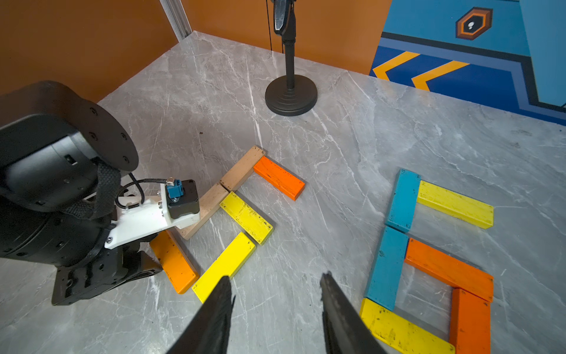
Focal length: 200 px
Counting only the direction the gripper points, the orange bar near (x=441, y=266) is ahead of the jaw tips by 0.108 meters.
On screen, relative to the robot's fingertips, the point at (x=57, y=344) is lower.
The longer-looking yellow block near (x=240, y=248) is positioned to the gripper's left.
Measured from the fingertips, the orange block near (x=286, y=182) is 0.231 meters away.
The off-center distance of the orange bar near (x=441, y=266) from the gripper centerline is 0.199 meters right.
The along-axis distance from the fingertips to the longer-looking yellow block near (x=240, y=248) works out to 0.141 meters.
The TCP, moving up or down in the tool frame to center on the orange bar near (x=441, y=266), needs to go 0.115 meters down.
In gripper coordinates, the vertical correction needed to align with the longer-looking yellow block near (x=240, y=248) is 0.124 meters down.
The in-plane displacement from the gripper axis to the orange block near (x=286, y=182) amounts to 0.012 meters right and 0.069 meters down.
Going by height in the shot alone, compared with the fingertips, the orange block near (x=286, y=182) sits higher.
